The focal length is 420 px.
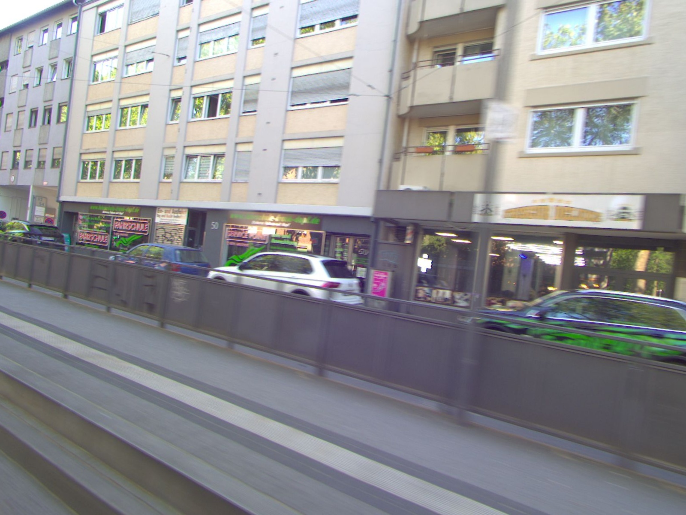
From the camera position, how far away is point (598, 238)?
36.7 feet

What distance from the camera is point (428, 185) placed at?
13.3 metres

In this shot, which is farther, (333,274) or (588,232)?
(588,232)

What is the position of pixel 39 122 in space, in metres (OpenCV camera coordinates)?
(-20.52, -8.73, 28.69)

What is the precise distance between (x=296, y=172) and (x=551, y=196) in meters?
9.89

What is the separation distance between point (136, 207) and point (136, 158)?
2.50m

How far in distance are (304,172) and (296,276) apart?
298 inches

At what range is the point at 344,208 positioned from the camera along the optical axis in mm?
15173

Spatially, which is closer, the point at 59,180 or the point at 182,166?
the point at 182,166

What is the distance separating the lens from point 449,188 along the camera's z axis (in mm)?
12940

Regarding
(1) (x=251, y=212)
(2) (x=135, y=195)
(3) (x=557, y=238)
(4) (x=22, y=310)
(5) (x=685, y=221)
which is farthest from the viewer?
(2) (x=135, y=195)

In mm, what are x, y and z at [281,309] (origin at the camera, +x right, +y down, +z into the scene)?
(-735, 598, 5022)

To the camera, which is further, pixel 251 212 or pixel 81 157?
pixel 81 157

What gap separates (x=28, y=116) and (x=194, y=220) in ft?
63.1

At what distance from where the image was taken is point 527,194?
409 inches

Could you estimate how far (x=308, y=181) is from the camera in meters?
16.3

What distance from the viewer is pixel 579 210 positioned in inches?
381

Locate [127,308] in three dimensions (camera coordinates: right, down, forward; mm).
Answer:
(-3403, 772, 6621)

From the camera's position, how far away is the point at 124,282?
22.0ft

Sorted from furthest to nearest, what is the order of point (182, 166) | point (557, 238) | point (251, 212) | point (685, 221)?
point (182, 166) → point (251, 212) → point (557, 238) → point (685, 221)

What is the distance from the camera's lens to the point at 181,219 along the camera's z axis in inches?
793

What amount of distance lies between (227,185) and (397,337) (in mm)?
15771

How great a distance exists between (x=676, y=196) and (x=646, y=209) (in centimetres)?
56
